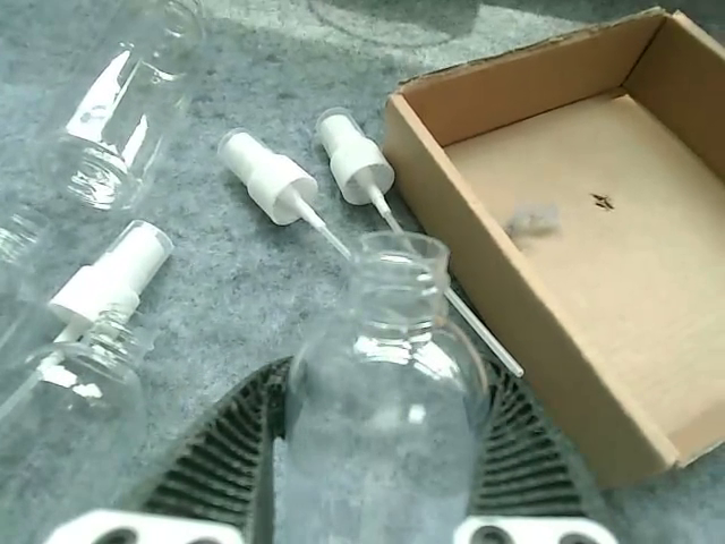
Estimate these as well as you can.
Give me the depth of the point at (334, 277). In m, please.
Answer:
I'd say 0.196 meters.
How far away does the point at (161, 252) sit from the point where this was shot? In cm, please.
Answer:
Roughly 18.3 centimeters.
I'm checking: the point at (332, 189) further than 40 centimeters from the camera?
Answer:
no
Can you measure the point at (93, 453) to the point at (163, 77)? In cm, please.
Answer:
It's about 17.0 centimeters.
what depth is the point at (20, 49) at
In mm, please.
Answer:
The depth is 243 millimeters.
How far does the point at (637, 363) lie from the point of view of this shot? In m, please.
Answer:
The camera is 0.189 meters from the point at (637, 363).
